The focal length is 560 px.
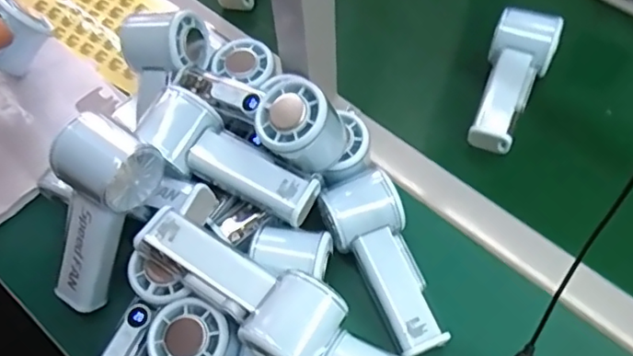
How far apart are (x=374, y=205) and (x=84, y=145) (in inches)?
8.53

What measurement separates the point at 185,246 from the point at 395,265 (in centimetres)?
16.2

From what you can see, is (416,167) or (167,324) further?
(416,167)

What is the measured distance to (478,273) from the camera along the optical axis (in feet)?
1.509

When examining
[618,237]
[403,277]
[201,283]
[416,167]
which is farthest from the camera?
[618,237]

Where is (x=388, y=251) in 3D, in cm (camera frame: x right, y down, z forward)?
(5.8, 5.9, 44.2)

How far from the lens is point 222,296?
1.274 feet

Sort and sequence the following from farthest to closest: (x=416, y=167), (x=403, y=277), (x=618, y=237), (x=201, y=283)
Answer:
(x=618, y=237), (x=416, y=167), (x=403, y=277), (x=201, y=283)

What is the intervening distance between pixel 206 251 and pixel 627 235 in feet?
1.478

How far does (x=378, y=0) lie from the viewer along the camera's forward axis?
3.801 ft

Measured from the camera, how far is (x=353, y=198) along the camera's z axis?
456 millimetres

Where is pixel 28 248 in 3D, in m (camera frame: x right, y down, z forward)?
(-0.266, 0.067, 0.528)

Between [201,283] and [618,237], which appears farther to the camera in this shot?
[618,237]

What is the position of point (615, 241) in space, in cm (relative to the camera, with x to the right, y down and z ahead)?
(32.3, 6.9, 58.7)

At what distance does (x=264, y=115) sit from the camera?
0.429m

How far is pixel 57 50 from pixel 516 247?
19.63 inches

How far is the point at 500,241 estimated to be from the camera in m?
0.490

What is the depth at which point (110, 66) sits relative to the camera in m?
0.606

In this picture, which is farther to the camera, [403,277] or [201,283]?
[403,277]

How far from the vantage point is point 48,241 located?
53.5 centimetres

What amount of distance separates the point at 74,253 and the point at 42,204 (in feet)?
0.391

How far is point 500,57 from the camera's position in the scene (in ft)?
1.841

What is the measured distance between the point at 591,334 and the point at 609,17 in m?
0.426
